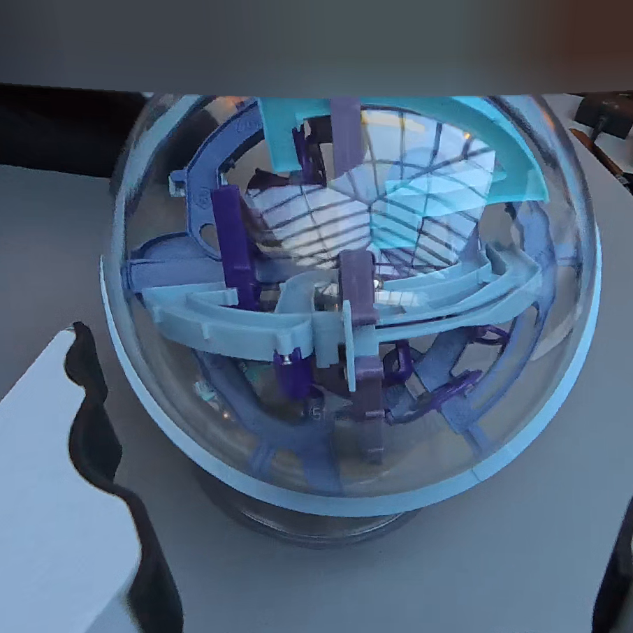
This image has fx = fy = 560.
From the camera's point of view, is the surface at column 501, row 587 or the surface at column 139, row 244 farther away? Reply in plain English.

That would be the surface at column 501, row 587.

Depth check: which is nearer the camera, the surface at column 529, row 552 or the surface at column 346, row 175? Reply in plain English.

It looks like the surface at column 346, row 175 is nearer.

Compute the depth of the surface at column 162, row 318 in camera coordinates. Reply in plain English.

It's roughly 14.9 centimeters from the lens.

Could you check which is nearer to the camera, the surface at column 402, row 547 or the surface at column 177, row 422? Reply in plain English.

The nearer one is the surface at column 177, row 422.

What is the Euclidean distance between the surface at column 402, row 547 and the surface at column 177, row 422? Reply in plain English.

approx 10.8 centimeters

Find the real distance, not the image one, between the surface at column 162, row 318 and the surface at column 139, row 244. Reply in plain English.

Estimated: 2.4 centimeters.

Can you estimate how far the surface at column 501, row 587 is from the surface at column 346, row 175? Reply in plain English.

Looks like 16.4 centimeters.

